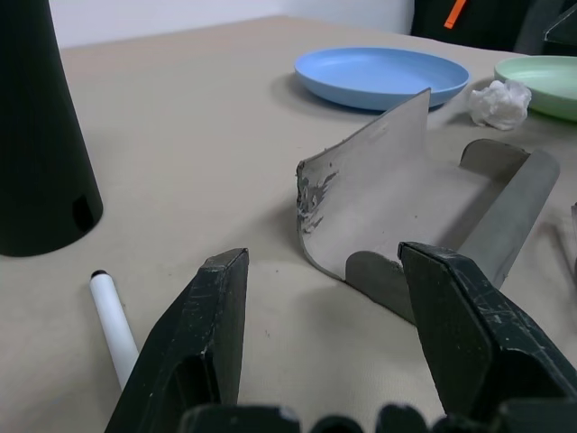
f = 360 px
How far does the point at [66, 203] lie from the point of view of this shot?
18.1 cm
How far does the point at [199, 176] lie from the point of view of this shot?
24.0 cm
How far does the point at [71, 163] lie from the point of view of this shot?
17.6 cm
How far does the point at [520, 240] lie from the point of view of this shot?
16.2 cm
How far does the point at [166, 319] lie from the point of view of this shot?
6.8 cm
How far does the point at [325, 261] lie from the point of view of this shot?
17.6 cm
